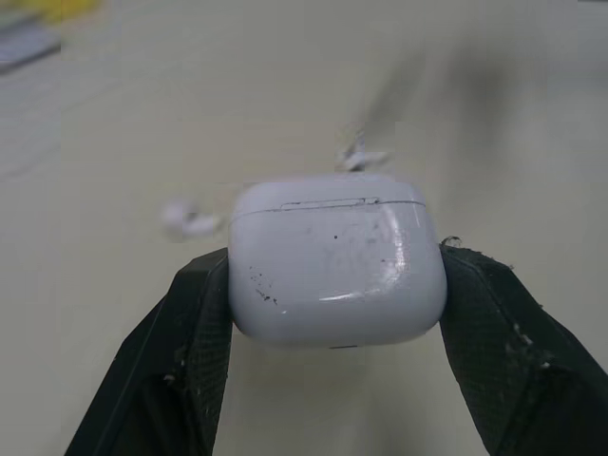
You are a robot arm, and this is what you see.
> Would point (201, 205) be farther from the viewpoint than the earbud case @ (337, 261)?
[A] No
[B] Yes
B
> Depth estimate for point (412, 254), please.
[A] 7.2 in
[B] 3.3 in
B
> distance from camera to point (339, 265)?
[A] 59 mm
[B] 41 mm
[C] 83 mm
C
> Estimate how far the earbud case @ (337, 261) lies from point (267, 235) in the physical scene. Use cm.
1.8 cm
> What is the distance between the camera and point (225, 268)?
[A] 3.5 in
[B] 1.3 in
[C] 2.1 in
A
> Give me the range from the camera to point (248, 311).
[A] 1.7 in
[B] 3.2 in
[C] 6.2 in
B
